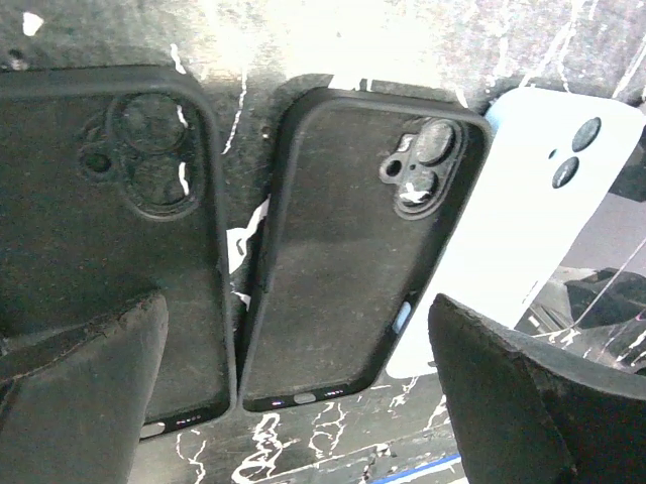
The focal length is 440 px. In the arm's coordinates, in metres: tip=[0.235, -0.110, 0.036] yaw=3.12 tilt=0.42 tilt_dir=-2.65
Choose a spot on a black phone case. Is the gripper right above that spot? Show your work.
Black phone case: at (350, 246)
Going straight down, the gripper lands at: (279, 265)
Error right in the image ~ 0.030 m
Error up in the image ~ 0.000 m
Image right, in the arm's axes = (cos(yaw), sin(yaw)) = (cos(3.12), sin(3.12)) = (-1.000, 0.022)
Image up, in the arm's axes = (-sin(yaw), cos(yaw)) = (-0.022, -1.000)
Move = error right * image right + error up * image up = 0.030 * (-1.000, 0.022) + 0.000 * (-0.022, -1.000) = (-0.030, 0.001) m
Target = tip + move = (0.235, -0.110) + (-0.030, 0.001) = (0.205, -0.109) m
Length of the move = sqrt((-0.030)**2 + 0.001**2) = 0.030 m
Lined up (within 0.02 m)? 0.030 >= 0.02, so no
